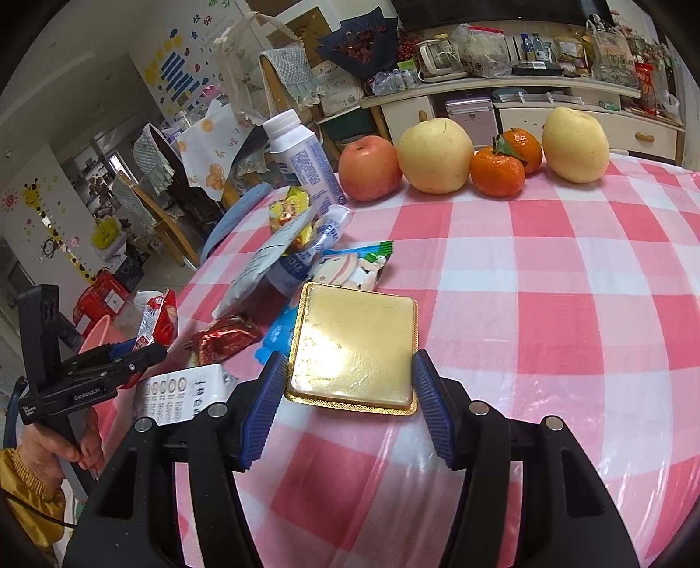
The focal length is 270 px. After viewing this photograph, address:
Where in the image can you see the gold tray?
(355, 350)

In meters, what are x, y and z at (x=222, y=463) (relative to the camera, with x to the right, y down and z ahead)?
(-0.032, 0.043, 0.050)

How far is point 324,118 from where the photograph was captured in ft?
4.213

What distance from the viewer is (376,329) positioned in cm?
12.7

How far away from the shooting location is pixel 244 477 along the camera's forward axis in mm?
131

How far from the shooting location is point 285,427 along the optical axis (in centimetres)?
14.9

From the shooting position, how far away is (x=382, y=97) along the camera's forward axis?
1028 millimetres

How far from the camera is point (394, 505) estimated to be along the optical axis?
97 millimetres

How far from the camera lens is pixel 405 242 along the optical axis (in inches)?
8.91

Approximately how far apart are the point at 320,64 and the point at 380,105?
51.8 cm

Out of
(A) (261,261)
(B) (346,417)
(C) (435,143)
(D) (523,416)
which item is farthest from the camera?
(C) (435,143)

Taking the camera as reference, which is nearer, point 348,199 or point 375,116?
point 348,199

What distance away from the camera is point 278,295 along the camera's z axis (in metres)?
0.242

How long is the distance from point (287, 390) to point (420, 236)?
169mm

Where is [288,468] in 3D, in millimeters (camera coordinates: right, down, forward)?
(-37, 105, 129)

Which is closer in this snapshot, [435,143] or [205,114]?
[435,143]

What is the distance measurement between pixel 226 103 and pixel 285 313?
146.3 centimetres

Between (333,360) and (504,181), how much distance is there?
8.29 inches
